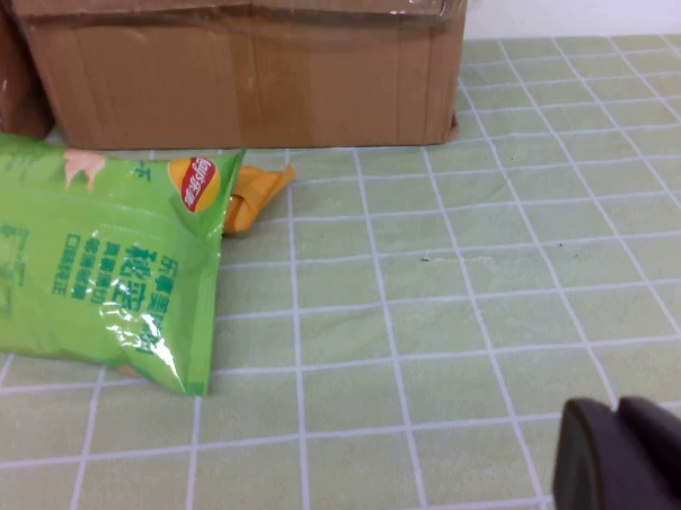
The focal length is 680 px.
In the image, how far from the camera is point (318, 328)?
0.361m

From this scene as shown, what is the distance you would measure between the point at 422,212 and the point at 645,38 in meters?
0.346

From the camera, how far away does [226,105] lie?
0.472m

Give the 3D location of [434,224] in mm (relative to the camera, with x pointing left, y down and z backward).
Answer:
(-59, -19, -428)

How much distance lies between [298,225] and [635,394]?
8.39 inches

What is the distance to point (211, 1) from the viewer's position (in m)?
0.418

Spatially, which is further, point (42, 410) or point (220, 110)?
point (220, 110)

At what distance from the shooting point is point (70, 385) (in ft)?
1.093

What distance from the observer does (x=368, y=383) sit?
33.2 cm

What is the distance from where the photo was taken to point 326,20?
0.428m

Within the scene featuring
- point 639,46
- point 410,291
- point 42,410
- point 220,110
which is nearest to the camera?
point 42,410

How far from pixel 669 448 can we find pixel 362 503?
0.206 metres

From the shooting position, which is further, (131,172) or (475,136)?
(475,136)

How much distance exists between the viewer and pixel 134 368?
313 millimetres

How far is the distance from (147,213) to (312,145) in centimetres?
19.4

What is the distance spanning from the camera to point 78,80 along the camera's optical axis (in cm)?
45.8

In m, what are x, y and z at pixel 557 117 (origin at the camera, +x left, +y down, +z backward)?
(-0.166, -0.105, -0.529)

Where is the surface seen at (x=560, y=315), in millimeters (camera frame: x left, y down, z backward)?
(-118, 33, -366)

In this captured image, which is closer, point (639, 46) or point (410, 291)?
point (410, 291)

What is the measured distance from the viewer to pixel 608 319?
365mm

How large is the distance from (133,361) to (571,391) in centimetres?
20.5

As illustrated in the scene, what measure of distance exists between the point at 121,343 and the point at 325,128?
0.237 meters

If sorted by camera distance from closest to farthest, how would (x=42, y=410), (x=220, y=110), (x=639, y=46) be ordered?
(x=42, y=410) < (x=220, y=110) < (x=639, y=46)
